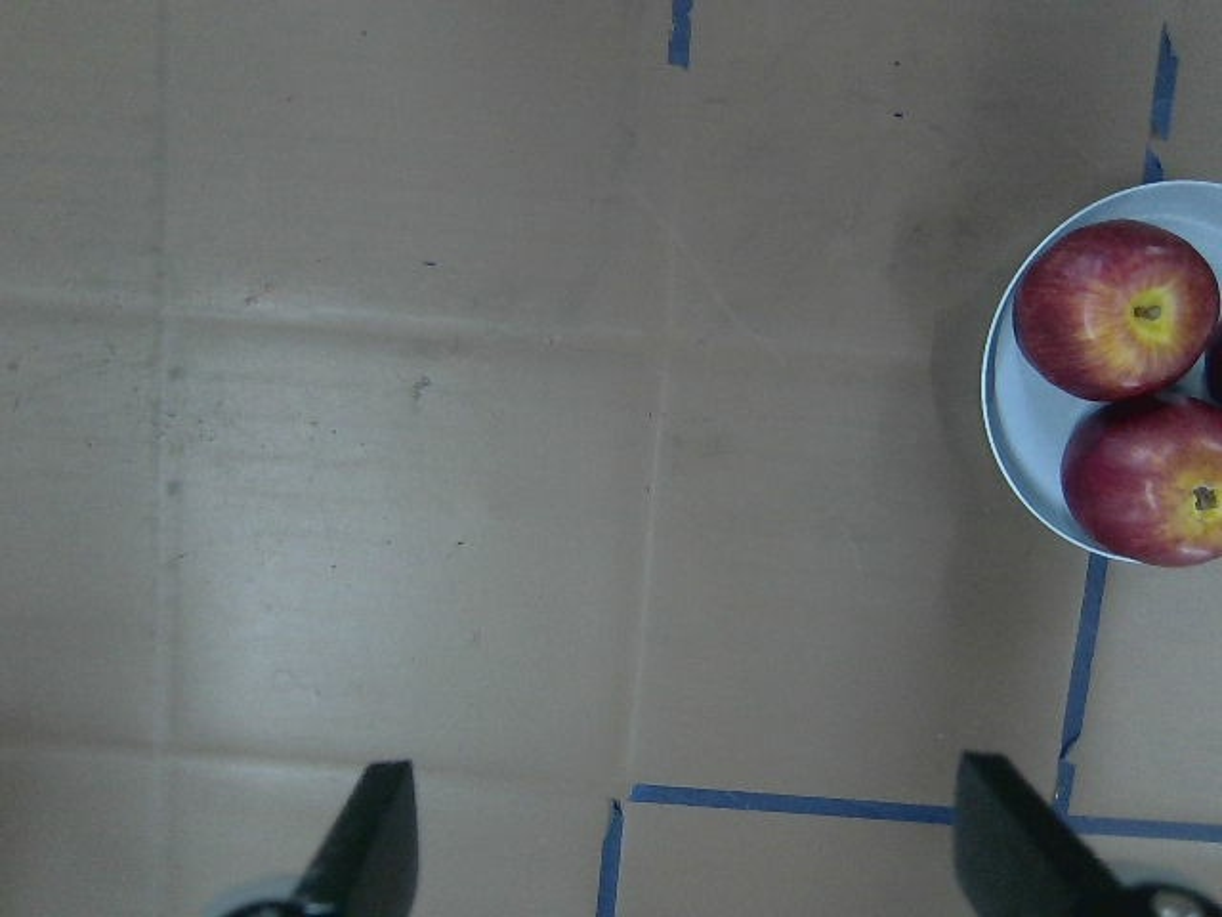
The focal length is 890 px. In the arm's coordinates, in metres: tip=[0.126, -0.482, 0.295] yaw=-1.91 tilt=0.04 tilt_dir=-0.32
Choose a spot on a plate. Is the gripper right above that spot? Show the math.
Plate: at (1033, 415)
Where the gripper would land: (644, 539)
Error right in the picture ≈ 0.191 m
Error up in the picture ≈ 0.059 m
Picture right, in the arm's axes = (cos(yaw), sin(yaw)) = (cos(-1.91), sin(-1.91)) = (-0.333, -0.943)
Picture up, in the arm's axes = (-sin(yaw), cos(yaw)) = (0.943, -0.333)
Move = error right * picture right + error up * picture up = 0.191 * (-0.333, -0.943) + 0.059 * (0.943, -0.333) = (-0.008, -0.200) m
Target = tip + move = (0.126, -0.482) + (-0.008, -0.200) = (0.118, -0.682) m
Distance to move = sqrt((-0.008)^2 + (-0.200)^2) = 0.200 m
Lined up (within 0.02 m)? 0.200 >= 0.02, so no
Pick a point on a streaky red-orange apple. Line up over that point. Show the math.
Streaky red-orange apple: at (1117, 304)
Where the gripper would land: (644, 539)
Error right in the picture ≈ 0.196 m
Error up in the picture ≈ 0.106 m
Picture right, in the arm's axes = (cos(yaw), sin(yaw)) = (cos(-1.91), sin(-1.91)) = (-0.333, -0.943)
Picture up, in the arm's axes = (-sin(yaw), cos(yaw)) = (0.943, -0.333)
Move = error right * picture right + error up * picture up = 0.196 * (-0.333, -0.943) + 0.106 * (0.943, -0.333) = (0.035, -0.220) m
Target = tip + move = (0.126, -0.482) + (0.035, -0.220) = (0.161, -0.702) m
Distance to move = sqrt(0.035^2 + (-0.220)^2) = 0.223 m
Lined up before the move (within 0.02 m)? 0.223 >= 0.02, so no
